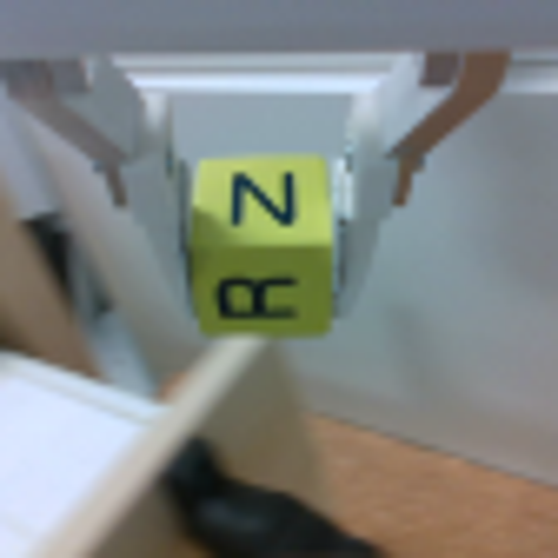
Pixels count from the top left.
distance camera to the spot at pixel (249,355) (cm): 28.1
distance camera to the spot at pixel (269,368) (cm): 29.4
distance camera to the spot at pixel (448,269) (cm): 35.3
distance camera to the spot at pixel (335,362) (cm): 44.9
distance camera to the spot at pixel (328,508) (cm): 35.8
